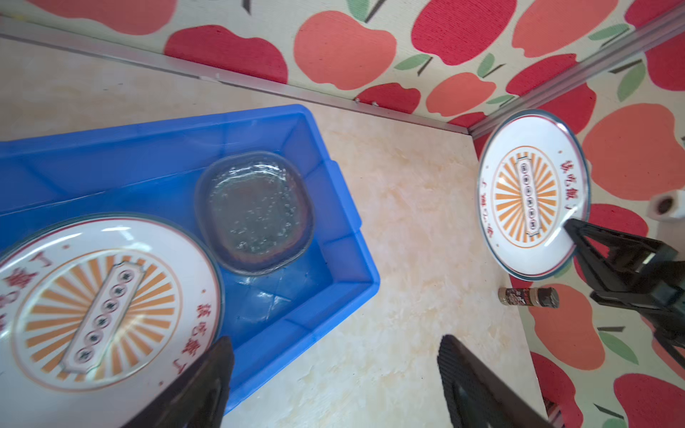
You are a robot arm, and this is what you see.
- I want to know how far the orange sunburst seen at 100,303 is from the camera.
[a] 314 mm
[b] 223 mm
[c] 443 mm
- [b] 223 mm
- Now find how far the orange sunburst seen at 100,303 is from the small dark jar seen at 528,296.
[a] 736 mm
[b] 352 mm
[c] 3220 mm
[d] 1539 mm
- [a] 736 mm
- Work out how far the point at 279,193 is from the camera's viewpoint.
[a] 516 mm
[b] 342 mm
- [b] 342 mm
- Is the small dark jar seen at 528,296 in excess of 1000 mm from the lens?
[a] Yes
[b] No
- [b] No
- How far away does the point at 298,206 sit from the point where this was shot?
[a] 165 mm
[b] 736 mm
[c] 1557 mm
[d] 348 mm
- [d] 348 mm
